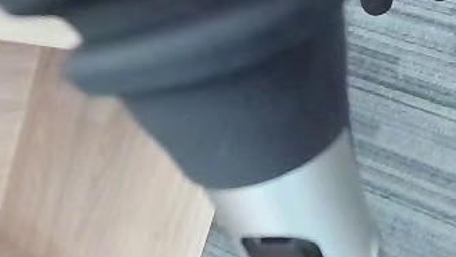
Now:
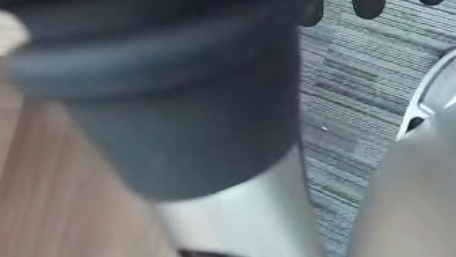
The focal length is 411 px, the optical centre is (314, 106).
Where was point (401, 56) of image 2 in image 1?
[424, 36]
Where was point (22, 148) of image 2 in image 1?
[30, 141]
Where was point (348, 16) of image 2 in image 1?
out of view
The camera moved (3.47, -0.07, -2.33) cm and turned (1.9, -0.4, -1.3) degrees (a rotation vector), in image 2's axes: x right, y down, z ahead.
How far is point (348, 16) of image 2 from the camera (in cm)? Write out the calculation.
Same point in image 1: out of view, so can't triangulate
Estimated depth: about 63.4 cm
